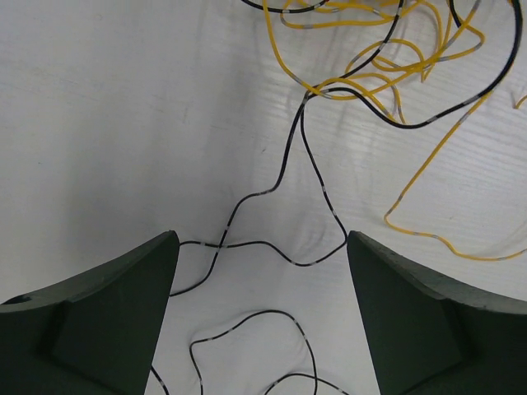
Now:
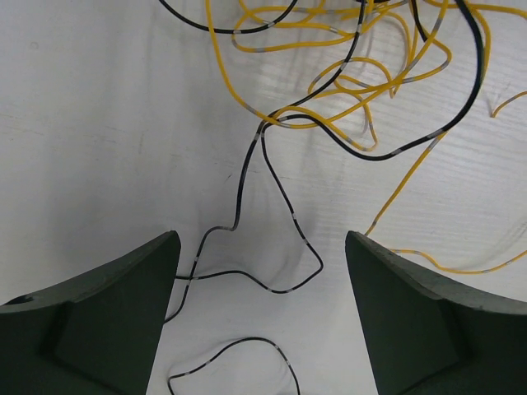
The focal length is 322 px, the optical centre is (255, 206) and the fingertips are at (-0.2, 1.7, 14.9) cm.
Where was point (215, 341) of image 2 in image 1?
[238, 310]
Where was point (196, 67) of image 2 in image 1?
[241, 45]
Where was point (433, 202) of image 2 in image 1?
[454, 187]
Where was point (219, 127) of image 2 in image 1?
[258, 103]
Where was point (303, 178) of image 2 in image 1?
[333, 153]
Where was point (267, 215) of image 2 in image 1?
[298, 187]
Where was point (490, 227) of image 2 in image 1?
[507, 217]
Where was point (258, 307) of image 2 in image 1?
[282, 279]
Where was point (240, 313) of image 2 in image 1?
[263, 285]
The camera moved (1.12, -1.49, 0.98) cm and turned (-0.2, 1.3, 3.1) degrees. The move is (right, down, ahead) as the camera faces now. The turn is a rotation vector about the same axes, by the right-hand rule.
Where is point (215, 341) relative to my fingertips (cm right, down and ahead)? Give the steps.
In image 1: (238, 310)
Lens distortion: small
With the camera's turn undone = (238, 310) rotated by (0.2, -1.3, -3.1) degrees = (236, 310)
Shift in y = 310 − 341 = -31 px
Pixels from centre = 310 − 206 = 104 px
Depth = (focal length × move down − pixels from centre × move ahead) / shift = (322 × (-1.49) − 104 × 0.98) / (-31) = (-479.78 − 101.92) / (-31) = -581.7 / (-31) = 18.8 cm
Right of the camera = (x − centre x) × depth / focal length = (215 − 255) × 18.8 / 322 = -2.3 cm
Down from the camera = (y − centre y) × depth / focal length = (341 − 206) × 18.8 / 322 = 7.9 cm
From the fingertips = (right, down, depth) − fingertips = (-2.3, 7.9, 18.8) − (-0.2, 1.7, 14.9) = (-2.1, 6.2, 3.9) cm
Between the fingers? no
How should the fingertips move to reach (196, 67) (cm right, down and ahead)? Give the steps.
In image 1: (241, 45)
Lens distortion: small
With the camera's turn undone = (241, 45) rotated by (0.2, -1.3, -3.1) degrees = (225, 45)
Shift in x = 225 − 196 = 29 px
Pixels from centre = 225 − 255 = -30 px
Depth = (focal length × move right − pixels from centre × move ahead) / shift = (322 × 1.12 − (-30) × 0.98) / 29 = (360.64 − (-29.4)) / 29 = 390.04 / 29 = 13.4 cm
Right of the camera = (x − centre x) × depth / focal length = (196 − 255) × 13.4 / 322 = -2.5 cm
Down from the camera = (y − centre y) × depth / focal length = (67 − 206) × 13.4 / 322 = -5.8 cm
From the fingertips = (right, down, depth) − fingertips = (-2.5, -5.8, 13.4) − (-0.2, 1.7, 14.9) = (-2.3, -7.5, -1.5) cm
Between the fingers? no
